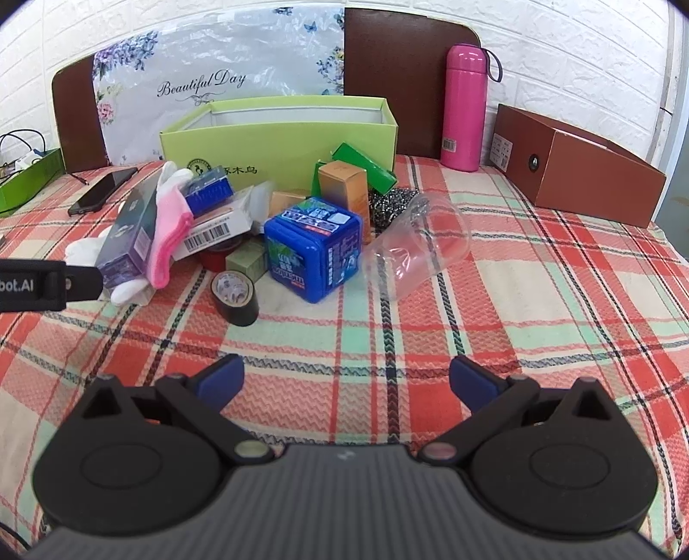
Pixel (585, 149) is at a depth of 30.0 centimeters.
The range from the camera to pixel (334, 82) is 42.2 centimeters.
The photo places pixel (235, 199) at a depth of 23.7 centimeters.
From pixel (370, 233) to pixel (334, 82) it is 30.0 centimeters.
From the look of it, pixel (280, 169) is 33.9 centimeters from the camera.
From the camera, pixel (315, 368) is more distant than pixel (588, 425) by 14.0 centimeters.
The distance between the lens and pixel (370, 233) is 27.7 centimeters.
